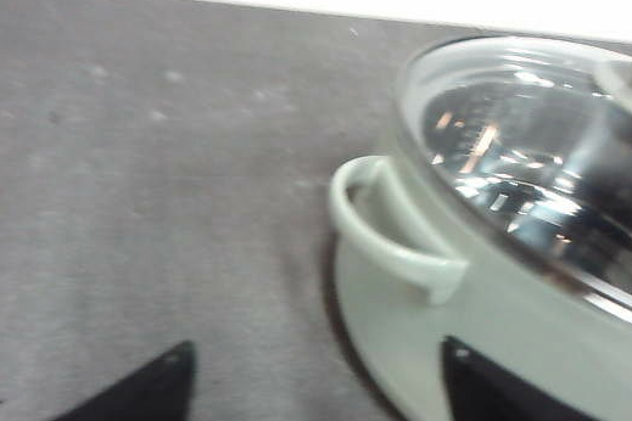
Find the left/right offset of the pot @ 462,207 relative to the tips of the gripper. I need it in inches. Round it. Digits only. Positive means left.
-2

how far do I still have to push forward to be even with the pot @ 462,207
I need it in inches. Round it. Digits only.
3

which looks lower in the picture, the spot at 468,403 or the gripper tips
the spot at 468,403

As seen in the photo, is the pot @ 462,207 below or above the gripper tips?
above

